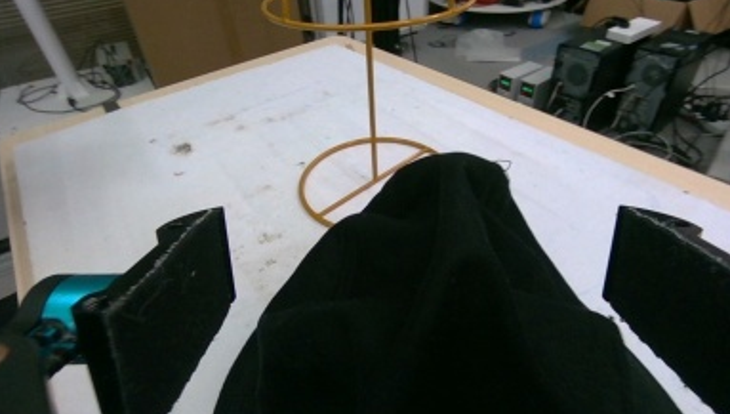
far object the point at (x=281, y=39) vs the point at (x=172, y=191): The point at (x=281, y=39)
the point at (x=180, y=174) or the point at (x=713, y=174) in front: The point at (x=180, y=174)
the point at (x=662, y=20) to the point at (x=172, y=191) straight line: 250 centimeters
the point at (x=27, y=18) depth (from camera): 184 centimeters
